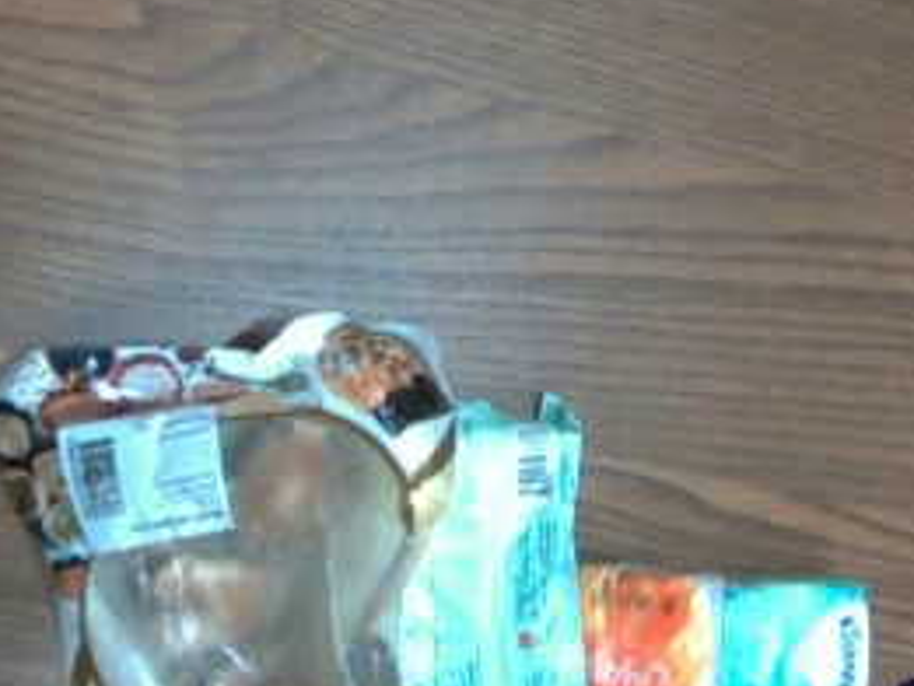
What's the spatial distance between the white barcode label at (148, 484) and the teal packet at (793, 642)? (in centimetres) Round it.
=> Approximately 23 cm.
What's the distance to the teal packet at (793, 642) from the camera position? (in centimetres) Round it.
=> Approximately 40 cm.
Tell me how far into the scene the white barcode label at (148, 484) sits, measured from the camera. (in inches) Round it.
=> Approximately 13 in.
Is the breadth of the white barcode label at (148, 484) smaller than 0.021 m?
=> No.
